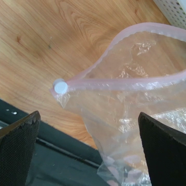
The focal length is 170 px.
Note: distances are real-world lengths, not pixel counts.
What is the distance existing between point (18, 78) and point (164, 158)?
0.227m

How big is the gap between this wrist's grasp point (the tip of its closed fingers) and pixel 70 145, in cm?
20.9

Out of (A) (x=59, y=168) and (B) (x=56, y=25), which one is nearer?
(B) (x=56, y=25)

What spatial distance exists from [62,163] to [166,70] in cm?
30.4

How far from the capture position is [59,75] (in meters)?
0.279

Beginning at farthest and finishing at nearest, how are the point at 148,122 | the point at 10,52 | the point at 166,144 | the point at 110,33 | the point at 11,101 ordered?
the point at 110,33
the point at 11,101
the point at 10,52
the point at 148,122
the point at 166,144

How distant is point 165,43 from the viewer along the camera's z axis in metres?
0.358

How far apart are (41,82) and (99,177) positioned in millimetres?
272

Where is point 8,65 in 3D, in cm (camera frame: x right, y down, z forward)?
(-12.4, -4.0, 24.1)

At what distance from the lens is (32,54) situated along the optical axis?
0.251 meters

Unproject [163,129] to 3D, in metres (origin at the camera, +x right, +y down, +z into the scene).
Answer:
(0.044, 0.023, 0.105)

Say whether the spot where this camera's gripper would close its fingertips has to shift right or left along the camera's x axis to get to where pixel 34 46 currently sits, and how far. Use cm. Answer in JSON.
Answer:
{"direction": "left", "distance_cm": 8.4}

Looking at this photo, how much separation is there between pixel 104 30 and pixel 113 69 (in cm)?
7.1

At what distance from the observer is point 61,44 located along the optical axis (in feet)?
0.870

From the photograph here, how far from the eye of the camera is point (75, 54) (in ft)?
0.919

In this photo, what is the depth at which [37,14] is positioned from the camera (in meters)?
0.237

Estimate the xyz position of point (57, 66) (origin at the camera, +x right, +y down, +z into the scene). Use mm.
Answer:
(-59, -43, 273)

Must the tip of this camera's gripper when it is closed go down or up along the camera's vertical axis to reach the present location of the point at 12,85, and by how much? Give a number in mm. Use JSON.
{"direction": "up", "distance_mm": 32}

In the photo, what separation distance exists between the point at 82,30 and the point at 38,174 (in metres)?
0.277

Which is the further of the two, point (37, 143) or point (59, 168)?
point (59, 168)

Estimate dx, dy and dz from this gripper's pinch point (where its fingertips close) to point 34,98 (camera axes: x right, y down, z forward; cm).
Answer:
(-9.3, -1.1, 12.4)

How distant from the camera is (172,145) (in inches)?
3.59

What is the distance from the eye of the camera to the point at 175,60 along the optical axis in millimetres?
388

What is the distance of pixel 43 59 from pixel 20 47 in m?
0.037

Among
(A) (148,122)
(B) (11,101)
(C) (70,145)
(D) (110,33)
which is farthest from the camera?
(C) (70,145)

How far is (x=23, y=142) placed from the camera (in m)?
0.114

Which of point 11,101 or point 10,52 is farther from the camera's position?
point 11,101
